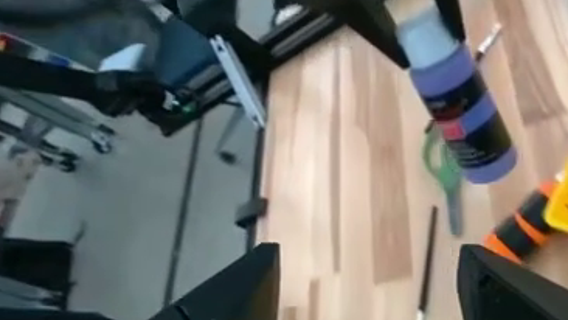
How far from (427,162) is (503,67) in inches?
4.87

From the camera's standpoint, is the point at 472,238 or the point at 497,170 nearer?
the point at 497,170

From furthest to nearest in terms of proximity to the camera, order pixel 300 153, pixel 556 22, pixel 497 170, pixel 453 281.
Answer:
1. pixel 300 153
2. pixel 556 22
3. pixel 453 281
4. pixel 497 170

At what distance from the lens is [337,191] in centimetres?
59.8

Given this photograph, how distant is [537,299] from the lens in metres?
0.073

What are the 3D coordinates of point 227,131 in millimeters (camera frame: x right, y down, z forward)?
(-271, -139, 2509)

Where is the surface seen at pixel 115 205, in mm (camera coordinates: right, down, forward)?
(-1007, 279, 3115)

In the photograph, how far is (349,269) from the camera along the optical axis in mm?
531

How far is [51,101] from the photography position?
336.5 centimetres

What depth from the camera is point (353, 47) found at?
0.705 m

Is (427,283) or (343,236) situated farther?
(343,236)

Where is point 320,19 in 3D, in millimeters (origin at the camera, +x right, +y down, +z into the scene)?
(57, -211, 764)

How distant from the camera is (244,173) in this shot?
2273 millimetres

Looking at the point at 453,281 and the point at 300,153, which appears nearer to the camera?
the point at 453,281

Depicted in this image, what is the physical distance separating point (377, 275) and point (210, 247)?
1778 millimetres

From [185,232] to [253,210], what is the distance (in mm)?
1804

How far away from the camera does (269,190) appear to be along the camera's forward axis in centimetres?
69.4

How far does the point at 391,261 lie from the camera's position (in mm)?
498

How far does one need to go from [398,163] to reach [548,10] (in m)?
0.219

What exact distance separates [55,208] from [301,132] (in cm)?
354.8

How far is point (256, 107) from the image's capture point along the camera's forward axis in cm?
77.9

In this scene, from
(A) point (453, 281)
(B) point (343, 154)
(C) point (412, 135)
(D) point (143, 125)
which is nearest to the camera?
(A) point (453, 281)

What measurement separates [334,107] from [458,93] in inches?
16.75
